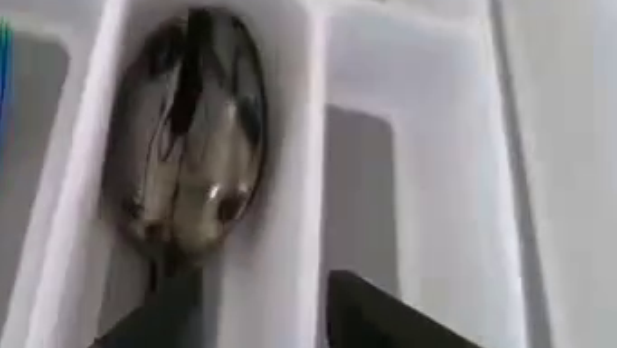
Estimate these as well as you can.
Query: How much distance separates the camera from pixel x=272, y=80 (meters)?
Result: Its depth is about 0.177 m.
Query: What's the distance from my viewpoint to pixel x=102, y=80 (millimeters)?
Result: Depth: 141 mm.
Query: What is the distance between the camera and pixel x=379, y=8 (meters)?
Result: 0.189 m from the camera.
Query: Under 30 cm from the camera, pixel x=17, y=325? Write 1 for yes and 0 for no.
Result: 1
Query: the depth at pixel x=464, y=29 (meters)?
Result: I'd estimate 0.202 m.
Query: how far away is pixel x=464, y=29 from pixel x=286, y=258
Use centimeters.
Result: The distance is about 10.0 cm.
